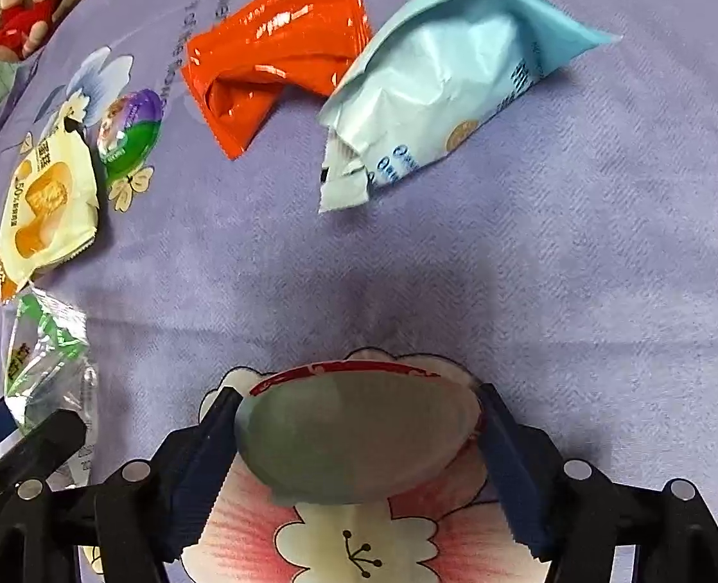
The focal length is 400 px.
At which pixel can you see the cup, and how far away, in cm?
(357,437), 10.1 cm

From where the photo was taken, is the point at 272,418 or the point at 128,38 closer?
the point at 272,418

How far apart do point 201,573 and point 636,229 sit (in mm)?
230

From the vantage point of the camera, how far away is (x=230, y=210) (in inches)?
6.67

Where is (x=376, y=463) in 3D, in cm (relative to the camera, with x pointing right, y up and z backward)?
(0.5, -4.8, -10.4)

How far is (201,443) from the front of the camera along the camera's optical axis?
0.085 metres

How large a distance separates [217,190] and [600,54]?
0.187 meters

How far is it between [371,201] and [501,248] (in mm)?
52

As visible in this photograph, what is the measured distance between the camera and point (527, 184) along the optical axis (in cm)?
12.8

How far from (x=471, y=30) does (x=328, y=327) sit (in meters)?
0.115

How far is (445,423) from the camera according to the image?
0.334 feet

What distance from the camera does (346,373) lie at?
96 millimetres

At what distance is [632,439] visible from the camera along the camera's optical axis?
0.100 metres

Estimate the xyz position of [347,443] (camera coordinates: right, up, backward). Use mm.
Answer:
(-3, -41, -101)

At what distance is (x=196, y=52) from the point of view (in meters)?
0.153

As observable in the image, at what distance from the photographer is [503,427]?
0.302ft

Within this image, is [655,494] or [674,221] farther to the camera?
[674,221]

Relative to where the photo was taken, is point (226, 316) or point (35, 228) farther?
point (35, 228)
